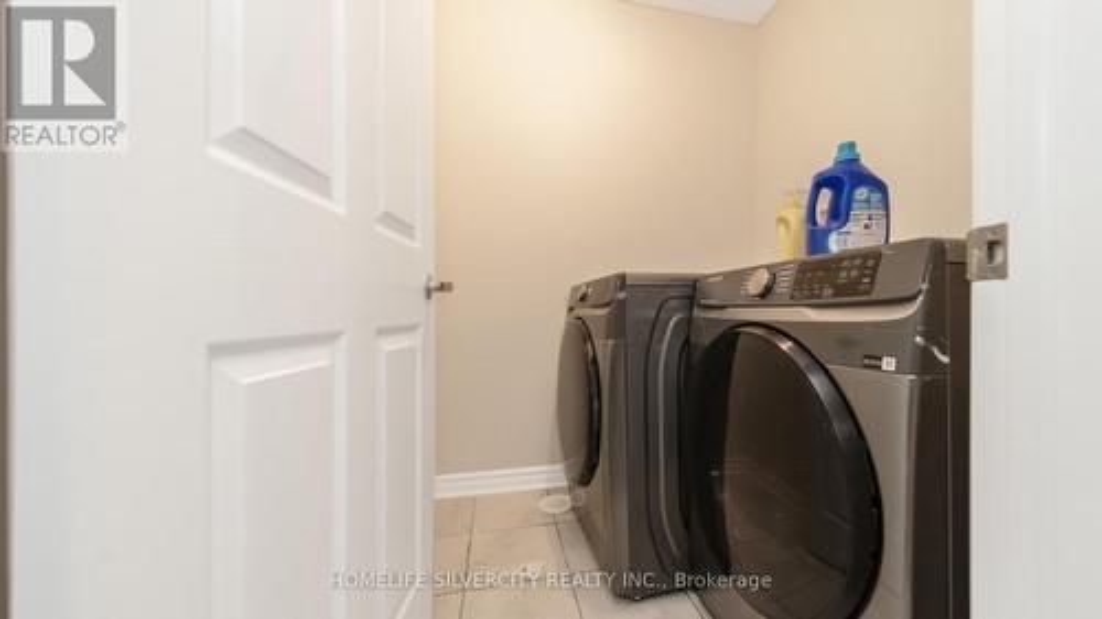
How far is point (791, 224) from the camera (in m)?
1.505
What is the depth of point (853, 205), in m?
1.217
